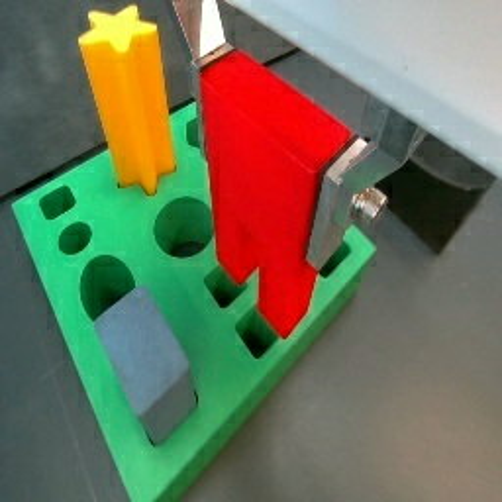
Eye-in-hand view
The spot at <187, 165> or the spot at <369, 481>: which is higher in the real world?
the spot at <187, 165>
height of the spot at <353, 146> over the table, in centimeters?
about 18.6 cm
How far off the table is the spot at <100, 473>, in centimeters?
about 0.0 cm
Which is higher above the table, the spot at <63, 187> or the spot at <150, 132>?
the spot at <150, 132>
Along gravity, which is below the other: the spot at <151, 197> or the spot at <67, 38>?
the spot at <151, 197>
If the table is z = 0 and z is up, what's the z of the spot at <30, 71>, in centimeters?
about 6.5 cm
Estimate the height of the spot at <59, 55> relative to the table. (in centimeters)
about 6.8 cm
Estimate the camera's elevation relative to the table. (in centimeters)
about 25.4 cm
